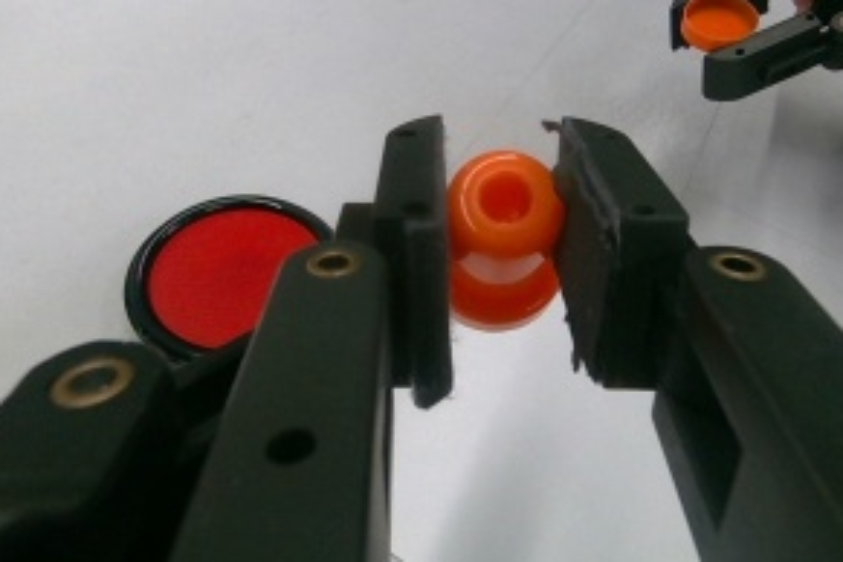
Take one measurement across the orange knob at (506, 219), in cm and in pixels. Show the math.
Physical span ≈ 3.0 cm
Edges: (506, 152), (506, 328)
Span in pixels = 328 − 152 = 176 px
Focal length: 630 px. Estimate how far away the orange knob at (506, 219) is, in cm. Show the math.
Depth = focal length × physical span / span in pixels = 630 × 3.0 / 176 = 10.7 cm
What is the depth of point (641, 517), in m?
0.183
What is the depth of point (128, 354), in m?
0.062
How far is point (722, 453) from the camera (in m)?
0.071
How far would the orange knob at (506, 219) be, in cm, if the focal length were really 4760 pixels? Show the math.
Depth = focal length × physical span / span in pixels = 4760 × 3.0 / 176 = 81.1 cm
